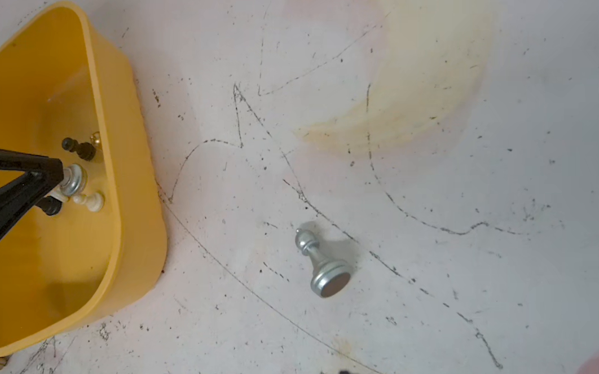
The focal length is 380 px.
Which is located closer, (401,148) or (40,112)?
(401,148)

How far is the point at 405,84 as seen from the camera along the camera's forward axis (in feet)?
0.818

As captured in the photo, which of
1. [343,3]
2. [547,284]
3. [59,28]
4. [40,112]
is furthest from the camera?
[40,112]

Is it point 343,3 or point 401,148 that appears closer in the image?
point 401,148

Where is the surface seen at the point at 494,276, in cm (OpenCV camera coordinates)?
(10.0, 4.3, 21.4)

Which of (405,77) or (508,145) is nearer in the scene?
(508,145)

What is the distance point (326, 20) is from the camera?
277 millimetres

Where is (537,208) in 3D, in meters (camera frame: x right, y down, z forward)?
(0.121, 0.010, 0.215)

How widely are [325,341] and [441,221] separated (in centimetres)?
9.4

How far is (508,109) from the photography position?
0.228 meters

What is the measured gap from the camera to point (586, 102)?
21.7 cm

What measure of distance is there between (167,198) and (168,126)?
58mm

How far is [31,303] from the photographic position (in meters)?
0.296

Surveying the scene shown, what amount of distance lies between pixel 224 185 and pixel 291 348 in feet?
0.374

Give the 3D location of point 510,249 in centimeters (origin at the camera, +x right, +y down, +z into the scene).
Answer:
(10.8, 3.0, 21.5)

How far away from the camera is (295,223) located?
255 millimetres

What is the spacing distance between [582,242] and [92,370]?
0.331 meters

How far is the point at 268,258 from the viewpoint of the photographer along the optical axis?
10.07 inches

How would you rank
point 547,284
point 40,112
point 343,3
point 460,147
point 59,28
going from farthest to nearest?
1. point 40,112
2. point 59,28
3. point 343,3
4. point 460,147
5. point 547,284

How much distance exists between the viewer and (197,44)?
12.31 inches

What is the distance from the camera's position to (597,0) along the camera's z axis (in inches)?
8.87

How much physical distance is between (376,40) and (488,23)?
6.4cm
